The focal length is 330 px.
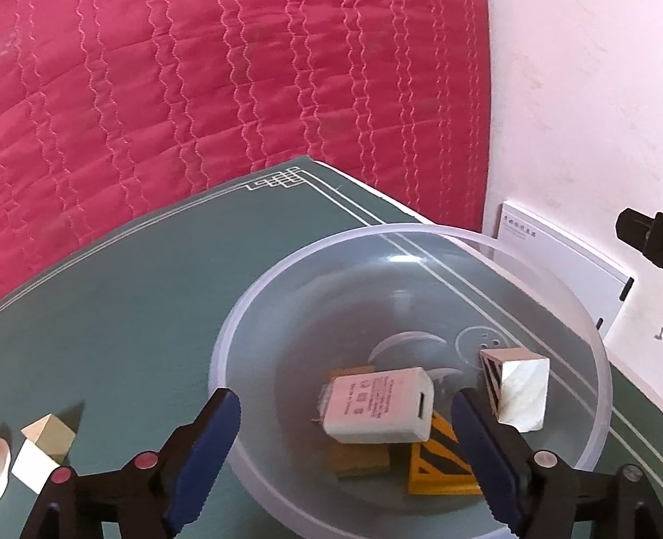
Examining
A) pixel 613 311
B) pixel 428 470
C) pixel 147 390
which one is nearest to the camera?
pixel 428 470

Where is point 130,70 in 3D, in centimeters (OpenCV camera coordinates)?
(-27.7, -28.0, 33.7)

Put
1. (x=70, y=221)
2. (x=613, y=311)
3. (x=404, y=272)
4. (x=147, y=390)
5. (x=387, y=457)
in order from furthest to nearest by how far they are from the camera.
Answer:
(x=613, y=311)
(x=70, y=221)
(x=404, y=272)
(x=147, y=390)
(x=387, y=457)

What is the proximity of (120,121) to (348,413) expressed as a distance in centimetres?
47.4

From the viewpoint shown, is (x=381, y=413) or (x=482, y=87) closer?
(x=381, y=413)

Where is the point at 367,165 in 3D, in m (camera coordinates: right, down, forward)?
(0.064, -0.194, 0.598)

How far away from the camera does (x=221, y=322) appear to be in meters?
0.243

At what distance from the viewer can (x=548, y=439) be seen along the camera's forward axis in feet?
0.443

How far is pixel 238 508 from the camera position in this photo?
0.133 m

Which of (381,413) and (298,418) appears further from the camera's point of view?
(298,418)

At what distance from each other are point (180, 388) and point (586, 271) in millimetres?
829

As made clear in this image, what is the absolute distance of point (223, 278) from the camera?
288mm

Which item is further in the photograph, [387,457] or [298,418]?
[298,418]

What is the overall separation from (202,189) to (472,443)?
19.53 inches

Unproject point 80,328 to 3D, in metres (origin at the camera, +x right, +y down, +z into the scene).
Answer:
(-0.252, 0.051, 0.259)

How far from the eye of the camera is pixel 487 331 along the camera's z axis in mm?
204

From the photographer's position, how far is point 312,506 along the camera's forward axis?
11.0 cm

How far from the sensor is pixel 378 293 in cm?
24.3

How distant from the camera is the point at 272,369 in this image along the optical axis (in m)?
0.195

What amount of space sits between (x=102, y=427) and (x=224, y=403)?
0.164 metres

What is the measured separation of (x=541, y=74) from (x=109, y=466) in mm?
920

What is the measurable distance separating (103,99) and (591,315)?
3.477 ft

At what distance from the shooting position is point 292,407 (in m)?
0.179
